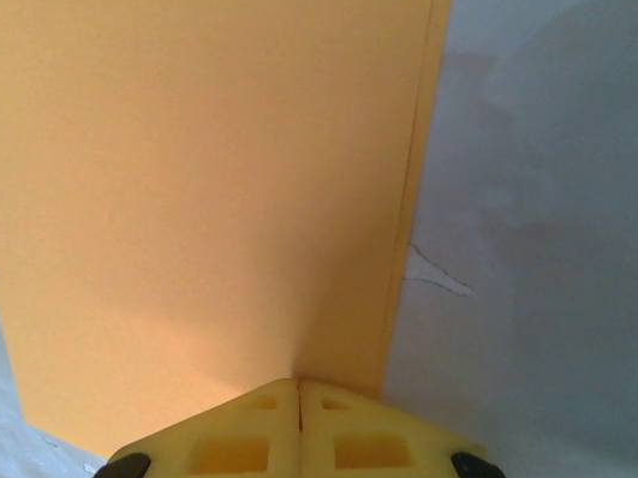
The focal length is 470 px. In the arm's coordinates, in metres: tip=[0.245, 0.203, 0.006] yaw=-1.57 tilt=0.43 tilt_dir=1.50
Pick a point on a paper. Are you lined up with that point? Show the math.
Paper: pixel (188, 148)
Going straight down, the gripper lands at: (299, 403)
Error right in the image ≈ -0.020 m
Error up in the image ≈ 0.050 m
Image right, in the arm's axes = (cos(yaw), sin(yaw)) = (cos(-1.57), sin(-1.57)) = (0.001, -1.000)
Image up, in the arm's axes = (-sin(yaw), cos(yaw)) = (1.000, 0.001)
Move = error right * image right + error up * image up = -0.020 * (0.001, -1.000) + 0.050 * (1.000, 0.001) = (0.050, 0.020) m
Goal = tip + move = (0.245, 0.203) + (0.050, 0.020) = (0.295, 0.223) m
Length of the move = sqrt(0.050^2 + 0.020^2) = 0.054 m
Lined up (within 0.02 m)? 0.054 >= 0.02, so no
